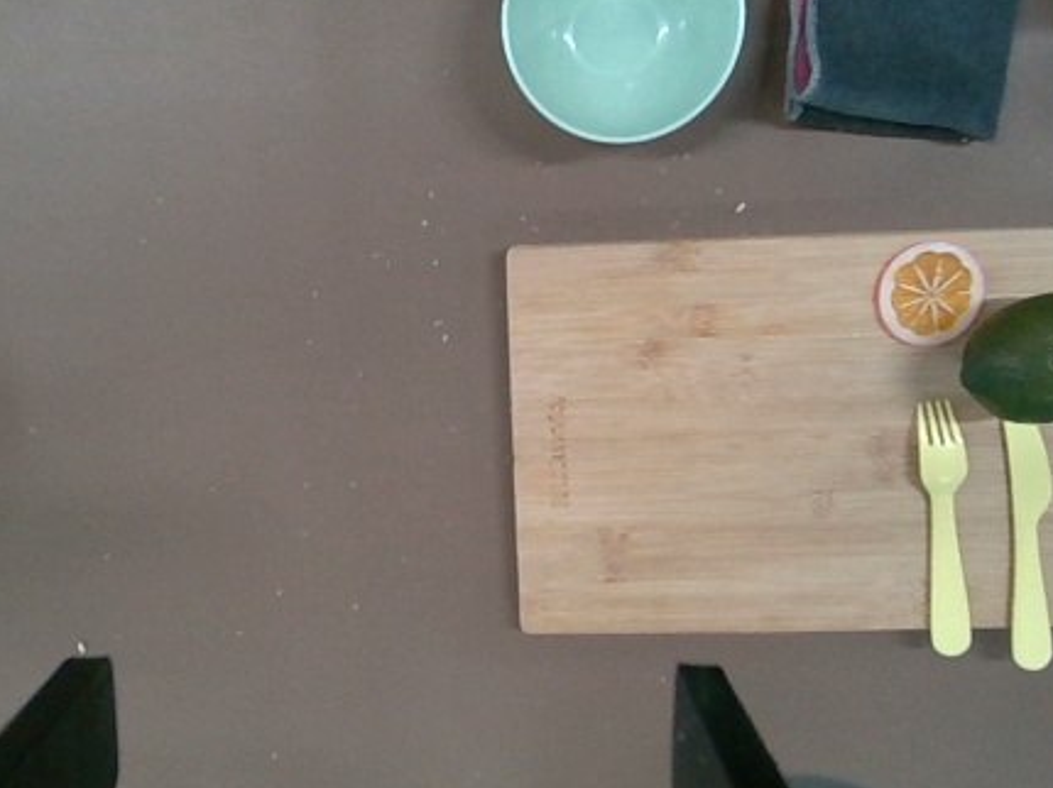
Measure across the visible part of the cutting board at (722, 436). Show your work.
Actual size ≈ 27.4 cm
Endpoints: (515, 444), (997, 427)
Size in the image = √((997 - 515)² + (444 - 427)²) = 482 px
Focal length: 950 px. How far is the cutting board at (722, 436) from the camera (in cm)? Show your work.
Depth = focal length × actual size / size in the image = 950 × 27.4 / 482 = 54.0 cm
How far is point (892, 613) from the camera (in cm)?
56.3
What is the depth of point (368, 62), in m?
0.536
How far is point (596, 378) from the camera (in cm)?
54.6
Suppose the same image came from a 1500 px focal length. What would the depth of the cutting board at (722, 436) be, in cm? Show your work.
Depth = focal length × actual size / size in the image = 1500 × 27.4 / 482 = 85.3 cm
